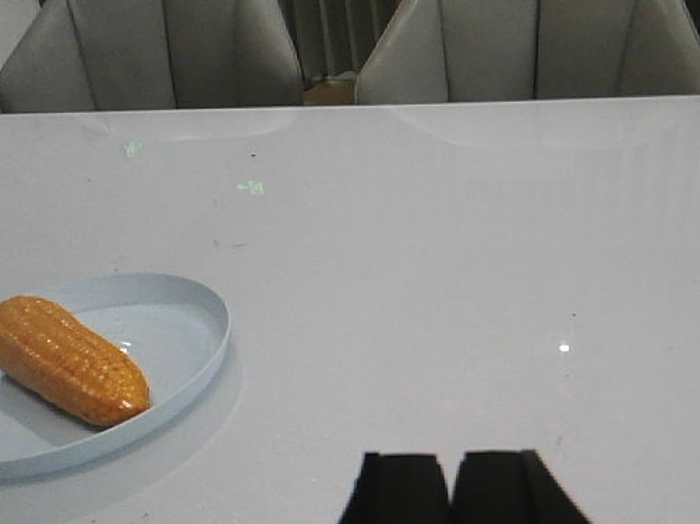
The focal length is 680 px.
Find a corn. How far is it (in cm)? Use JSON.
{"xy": [49, 351], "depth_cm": 37.2}
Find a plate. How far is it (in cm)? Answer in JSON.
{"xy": [163, 319], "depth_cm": 46.7}
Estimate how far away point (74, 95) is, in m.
1.122
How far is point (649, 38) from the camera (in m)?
0.882
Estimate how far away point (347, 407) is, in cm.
37.5
